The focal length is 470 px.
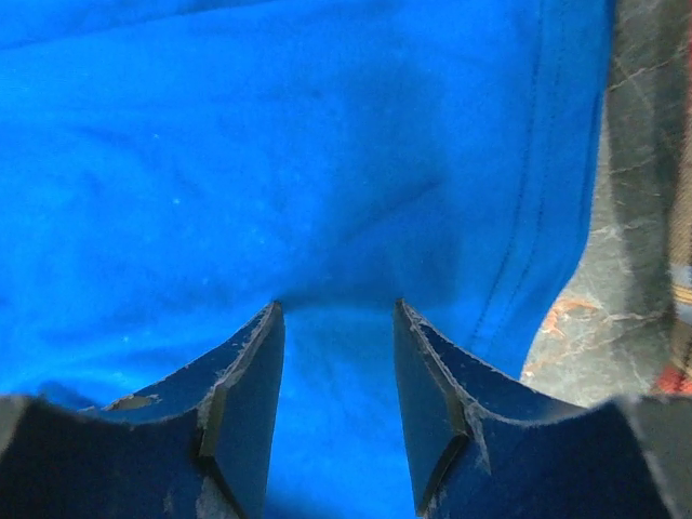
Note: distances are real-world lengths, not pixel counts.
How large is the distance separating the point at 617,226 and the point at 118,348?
17.5 centimetres

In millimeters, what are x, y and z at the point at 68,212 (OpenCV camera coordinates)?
(-95, -16, 159)

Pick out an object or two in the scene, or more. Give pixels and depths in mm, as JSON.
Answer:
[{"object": "blue cloth", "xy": [211, 162], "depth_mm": 154}]

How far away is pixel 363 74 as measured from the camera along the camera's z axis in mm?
146

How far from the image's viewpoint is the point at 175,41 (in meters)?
0.14

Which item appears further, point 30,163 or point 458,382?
point 30,163

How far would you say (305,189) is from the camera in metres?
0.15

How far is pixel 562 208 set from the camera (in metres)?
0.15

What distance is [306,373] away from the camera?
0.539 ft

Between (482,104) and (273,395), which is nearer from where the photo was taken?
(273,395)

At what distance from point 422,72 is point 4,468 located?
14.2 cm

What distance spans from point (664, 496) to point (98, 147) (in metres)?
0.17

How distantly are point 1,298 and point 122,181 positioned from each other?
6.2 centimetres

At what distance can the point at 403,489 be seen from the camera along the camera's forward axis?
16.9cm

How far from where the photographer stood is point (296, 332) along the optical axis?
0.16 meters

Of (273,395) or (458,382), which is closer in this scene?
(458,382)

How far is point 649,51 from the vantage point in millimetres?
144

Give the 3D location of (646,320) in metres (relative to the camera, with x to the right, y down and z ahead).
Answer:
(0.102, 0.021, 0.158)
